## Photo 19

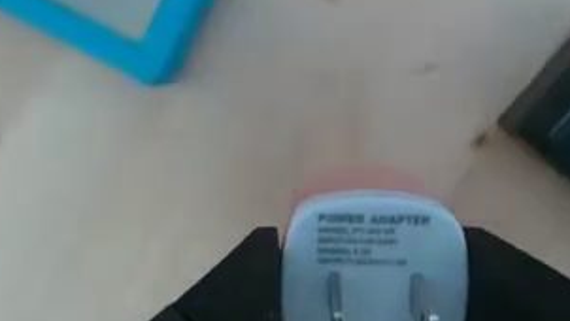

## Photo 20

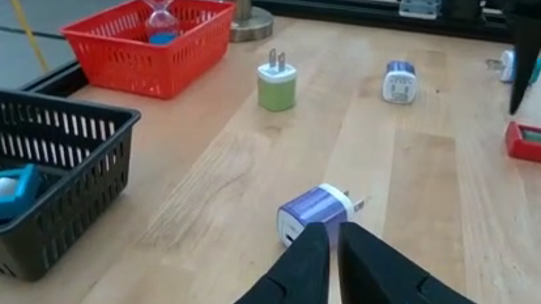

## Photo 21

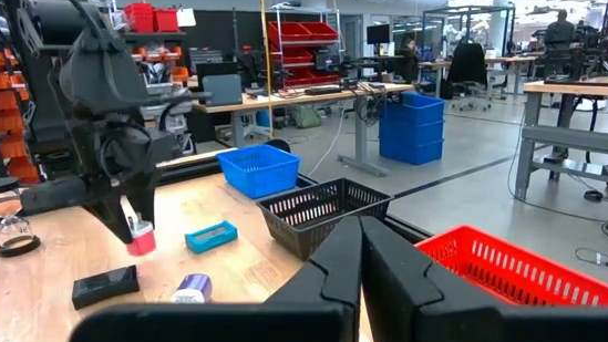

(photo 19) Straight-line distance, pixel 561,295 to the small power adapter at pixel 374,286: 1.1 inches.
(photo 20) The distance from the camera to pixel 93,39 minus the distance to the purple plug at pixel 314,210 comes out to 5.7 inches.
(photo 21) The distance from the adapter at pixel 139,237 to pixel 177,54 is 81.7 inches.
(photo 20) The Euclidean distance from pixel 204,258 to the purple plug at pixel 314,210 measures 2.7 inches.
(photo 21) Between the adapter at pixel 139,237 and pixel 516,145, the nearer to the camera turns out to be the adapter at pixel 139,237.
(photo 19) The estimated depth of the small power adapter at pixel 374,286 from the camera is 3.7 inches.
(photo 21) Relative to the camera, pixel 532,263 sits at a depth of 12.7 inches.
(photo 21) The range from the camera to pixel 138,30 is 81.9 inches.
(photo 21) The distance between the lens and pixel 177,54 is 89.5 inches.
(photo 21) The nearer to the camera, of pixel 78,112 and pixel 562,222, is pixel 78,112.
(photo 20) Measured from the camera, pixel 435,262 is 9.2 inches away.
